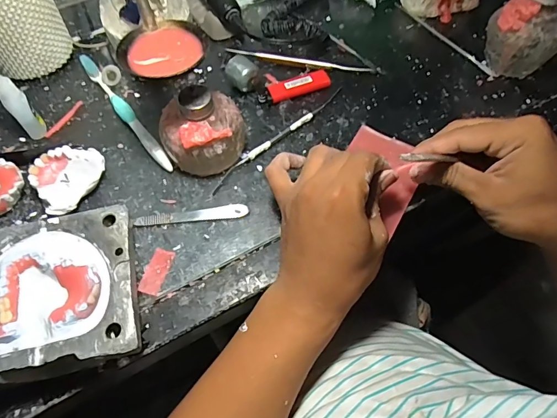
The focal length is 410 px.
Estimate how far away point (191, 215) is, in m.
0.362
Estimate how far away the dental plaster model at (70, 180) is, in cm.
37.5
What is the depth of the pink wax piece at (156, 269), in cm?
33.8
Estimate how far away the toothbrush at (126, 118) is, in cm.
42.3
